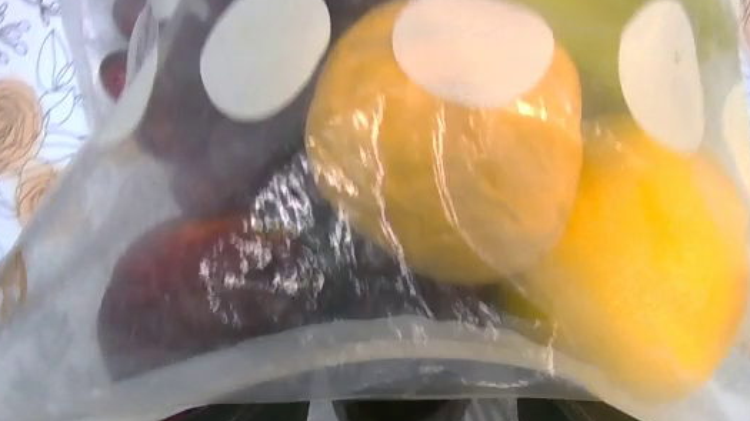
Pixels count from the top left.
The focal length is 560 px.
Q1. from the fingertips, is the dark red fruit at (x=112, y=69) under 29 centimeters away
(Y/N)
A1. Y

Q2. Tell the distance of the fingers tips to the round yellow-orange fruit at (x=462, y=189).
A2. 6.7 centimeters

